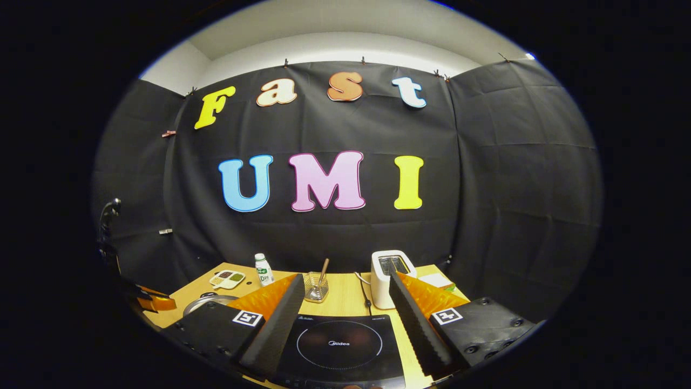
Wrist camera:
Input: does point (298,114) sit further than 2 meters away from the lens
Output: no
Input: Not the pixel distance, the real one: how far is point (360,199) from point (310,224) in m?
Output: 0.294 meters
Input: How far is point (344,270) from me, looking through this camera in m?
Output: 0.882 meters
Input: What distance is point (279,219) from the camera at in m?
Output: 0.850 meters
Input: Could you estimate how far point (446,196) is from the camera in m?
Output: 0.924 meters
Input: depth of point (469,172)
[m]
Output: 0.869 meters
Input: From where this photo was taken, how far away is point (310,224) in m?
Output: 0.863 meters
